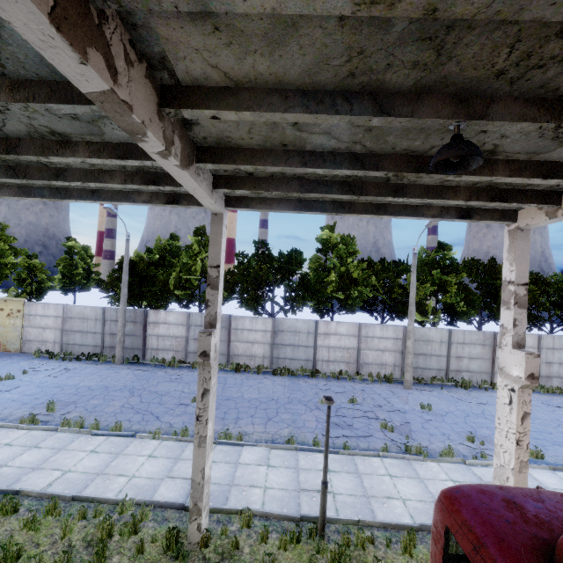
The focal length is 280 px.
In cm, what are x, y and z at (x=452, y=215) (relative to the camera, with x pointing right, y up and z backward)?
(391, 152, -643)

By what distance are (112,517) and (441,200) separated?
988 centimetres

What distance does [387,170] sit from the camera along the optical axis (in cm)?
447

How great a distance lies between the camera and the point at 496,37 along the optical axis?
8.29 feet

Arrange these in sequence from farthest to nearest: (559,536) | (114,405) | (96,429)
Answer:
(114,405) > (96,429) > (559,536)

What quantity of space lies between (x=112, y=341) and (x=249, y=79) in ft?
70.9

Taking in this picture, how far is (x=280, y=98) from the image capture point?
3.27 m

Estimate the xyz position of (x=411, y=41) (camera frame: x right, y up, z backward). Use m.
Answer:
(1.21, 2.23, -2.62)

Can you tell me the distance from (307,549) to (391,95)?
29.2 ft

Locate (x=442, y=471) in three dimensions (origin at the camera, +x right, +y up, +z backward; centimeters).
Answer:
(545, -647, -956)

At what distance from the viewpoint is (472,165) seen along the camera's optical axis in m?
3.33

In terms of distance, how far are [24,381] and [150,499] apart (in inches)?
514

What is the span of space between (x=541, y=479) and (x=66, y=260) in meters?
45.4

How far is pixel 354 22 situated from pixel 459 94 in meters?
1.57

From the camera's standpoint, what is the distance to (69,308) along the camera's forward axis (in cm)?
2016

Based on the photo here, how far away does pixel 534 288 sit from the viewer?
2114 centimetres

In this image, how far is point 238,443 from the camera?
10.4m

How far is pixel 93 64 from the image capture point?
224 centimetres

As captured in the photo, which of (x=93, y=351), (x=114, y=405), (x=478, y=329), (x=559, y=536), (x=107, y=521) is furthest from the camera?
(x=478, y=329)

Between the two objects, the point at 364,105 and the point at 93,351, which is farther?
the point at 93,351

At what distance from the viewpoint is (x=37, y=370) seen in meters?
16.8

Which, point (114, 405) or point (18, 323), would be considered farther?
point (18, 323)

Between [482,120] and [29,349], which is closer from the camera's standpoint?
[482,120]
